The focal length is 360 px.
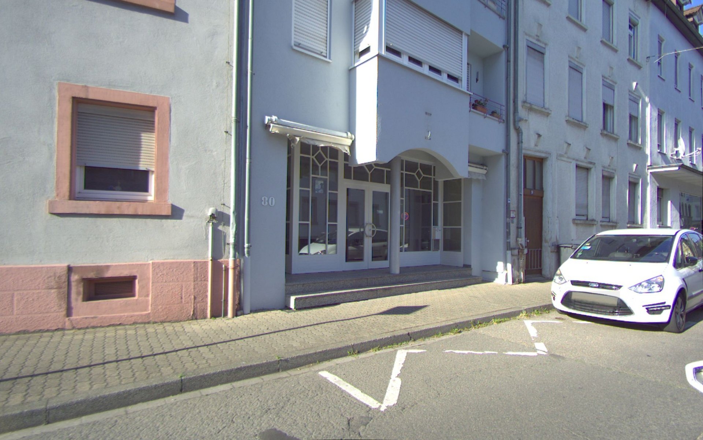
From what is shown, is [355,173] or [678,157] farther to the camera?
[678,157]

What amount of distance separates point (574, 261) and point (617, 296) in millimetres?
1087

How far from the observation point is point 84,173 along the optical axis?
5398 mm

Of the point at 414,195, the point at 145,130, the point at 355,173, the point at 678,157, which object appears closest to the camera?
the point at 145,130

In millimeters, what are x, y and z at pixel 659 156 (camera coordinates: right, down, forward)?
(14164, -2952, 16726)

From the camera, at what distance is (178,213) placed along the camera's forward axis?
18.0 ft

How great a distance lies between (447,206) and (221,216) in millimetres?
7464

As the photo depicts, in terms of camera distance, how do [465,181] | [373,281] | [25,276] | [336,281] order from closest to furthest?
[25,276] < [336,281] < [373,281] < [465,181]

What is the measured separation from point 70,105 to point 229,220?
8.54ft

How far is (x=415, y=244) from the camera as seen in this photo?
11581 millimetres

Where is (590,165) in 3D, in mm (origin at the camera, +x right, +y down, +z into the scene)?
(8479, -1949, 12910)

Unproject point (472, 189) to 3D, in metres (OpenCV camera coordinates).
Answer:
(3.34, -0.91, 10.17)

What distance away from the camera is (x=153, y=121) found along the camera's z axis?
5397 mm

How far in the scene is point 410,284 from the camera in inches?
317

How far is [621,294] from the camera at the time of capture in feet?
18.3

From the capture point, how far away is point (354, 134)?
23.4ft

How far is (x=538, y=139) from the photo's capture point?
1094 cm

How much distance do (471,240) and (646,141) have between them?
464 inches

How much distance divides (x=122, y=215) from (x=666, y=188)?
21.9 m

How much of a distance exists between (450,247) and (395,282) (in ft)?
12.8

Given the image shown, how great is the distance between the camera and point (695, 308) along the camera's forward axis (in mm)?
7202

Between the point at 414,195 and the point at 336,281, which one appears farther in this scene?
the point at 414,195

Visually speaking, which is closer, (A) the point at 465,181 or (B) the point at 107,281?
(B) the point at 107,281
